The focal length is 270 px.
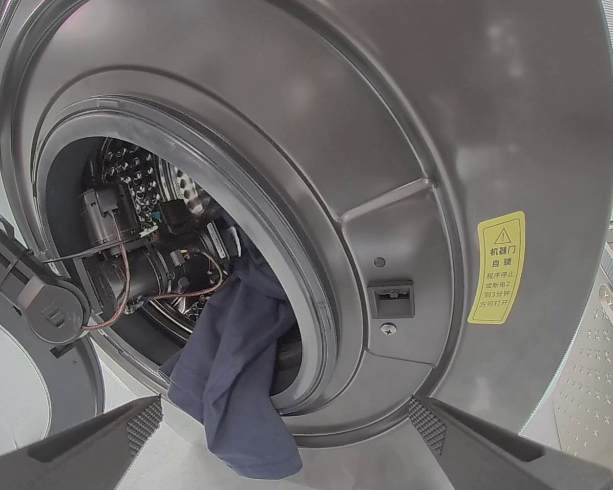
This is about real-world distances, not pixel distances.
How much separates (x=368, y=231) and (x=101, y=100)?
15.9 cm

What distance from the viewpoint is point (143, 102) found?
0.11 meters

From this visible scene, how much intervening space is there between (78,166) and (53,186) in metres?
0.03

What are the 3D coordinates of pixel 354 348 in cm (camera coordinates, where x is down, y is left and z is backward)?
(6.3, -3.0, -15.6)

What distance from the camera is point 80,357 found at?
0.26 metres

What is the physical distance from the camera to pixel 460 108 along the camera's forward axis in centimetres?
7.6

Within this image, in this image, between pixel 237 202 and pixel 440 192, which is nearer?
pixel 440 192

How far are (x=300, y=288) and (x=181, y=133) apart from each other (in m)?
0.10

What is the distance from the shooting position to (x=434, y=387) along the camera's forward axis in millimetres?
145

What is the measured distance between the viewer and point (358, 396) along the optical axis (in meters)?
0.18

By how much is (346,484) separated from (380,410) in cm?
27.1

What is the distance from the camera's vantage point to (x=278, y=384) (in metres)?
0.24

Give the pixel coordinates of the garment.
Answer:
(237,364)

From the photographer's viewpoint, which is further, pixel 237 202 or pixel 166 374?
pixel 166 374

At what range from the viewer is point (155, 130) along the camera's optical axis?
11.4 cm

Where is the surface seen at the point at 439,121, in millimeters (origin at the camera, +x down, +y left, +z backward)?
(-41, -45, -81)

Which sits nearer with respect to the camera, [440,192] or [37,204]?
[440,192]

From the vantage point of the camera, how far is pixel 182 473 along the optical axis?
43.8 centimetres
